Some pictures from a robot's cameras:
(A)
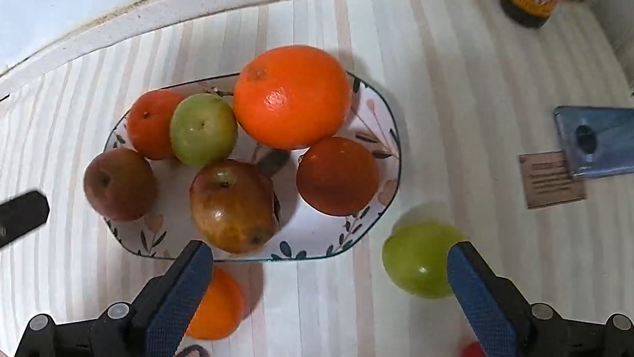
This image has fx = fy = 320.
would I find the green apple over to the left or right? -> Left.
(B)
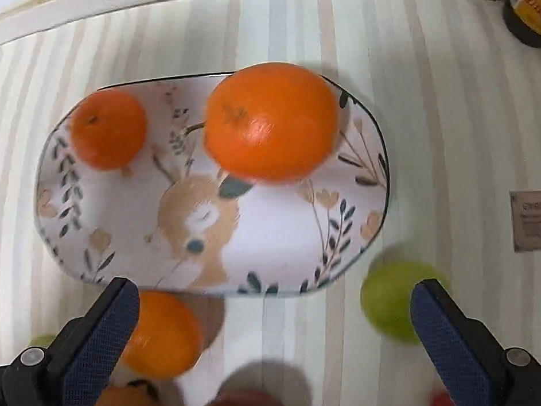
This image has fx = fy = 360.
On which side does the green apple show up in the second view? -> Right.
